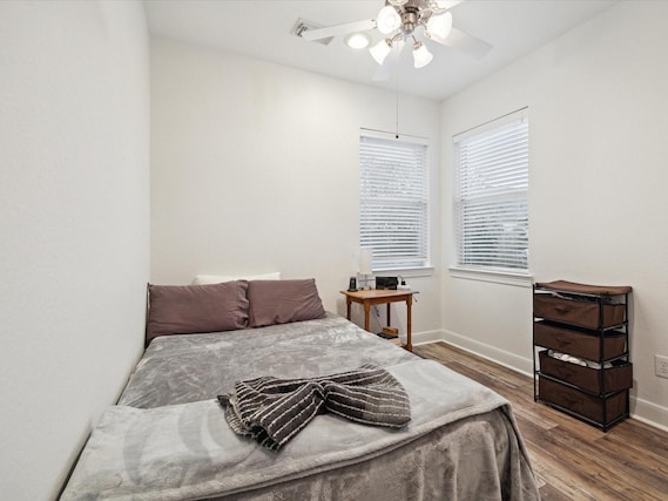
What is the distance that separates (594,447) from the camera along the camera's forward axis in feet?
5.86

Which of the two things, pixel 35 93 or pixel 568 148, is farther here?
pixel 568 148

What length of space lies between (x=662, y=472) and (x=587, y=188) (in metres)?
1.75

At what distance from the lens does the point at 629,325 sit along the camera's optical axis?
2.12 m

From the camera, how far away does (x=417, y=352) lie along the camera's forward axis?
132 inches

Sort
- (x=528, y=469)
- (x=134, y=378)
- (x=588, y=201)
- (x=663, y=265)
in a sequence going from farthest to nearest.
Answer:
1. (x=588, y=201)
2. (x=663, y=265)
3. (x=134, y=378)
4. (x=528, y=469)

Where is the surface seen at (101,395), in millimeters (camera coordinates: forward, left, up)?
(1129, 798, -499)

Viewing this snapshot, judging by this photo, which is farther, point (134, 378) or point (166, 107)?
point (166, 107)

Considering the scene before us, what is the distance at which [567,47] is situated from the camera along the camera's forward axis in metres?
2.46

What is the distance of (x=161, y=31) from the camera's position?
2504 mm

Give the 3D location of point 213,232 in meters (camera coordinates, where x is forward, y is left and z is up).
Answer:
(2.74, 1.01, 0.15)

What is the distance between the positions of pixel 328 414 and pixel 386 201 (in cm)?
277

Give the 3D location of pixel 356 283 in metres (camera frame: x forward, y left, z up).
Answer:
(3.18, -0.22, -0.32)

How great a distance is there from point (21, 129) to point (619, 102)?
306cm

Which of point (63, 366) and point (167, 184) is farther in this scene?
point (167, 184)

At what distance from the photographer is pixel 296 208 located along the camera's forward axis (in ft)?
9.96

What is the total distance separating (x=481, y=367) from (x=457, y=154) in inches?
87.4

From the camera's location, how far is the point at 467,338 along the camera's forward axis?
3422 millimetres

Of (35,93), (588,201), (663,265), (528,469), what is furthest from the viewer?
(588,201)

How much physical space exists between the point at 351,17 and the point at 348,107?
985 mm

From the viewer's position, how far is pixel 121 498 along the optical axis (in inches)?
28.1

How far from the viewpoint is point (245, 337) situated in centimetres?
207

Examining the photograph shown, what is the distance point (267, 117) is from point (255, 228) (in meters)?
0.99
